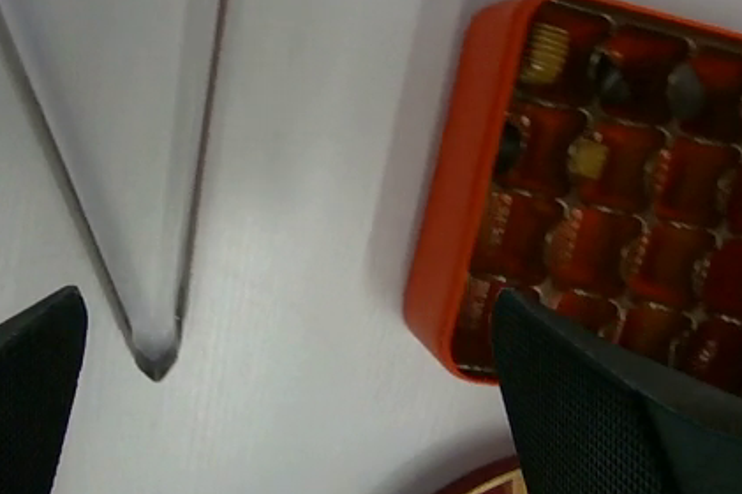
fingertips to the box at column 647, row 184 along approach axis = 16.1cm
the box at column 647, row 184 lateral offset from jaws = 18.4cm to the right
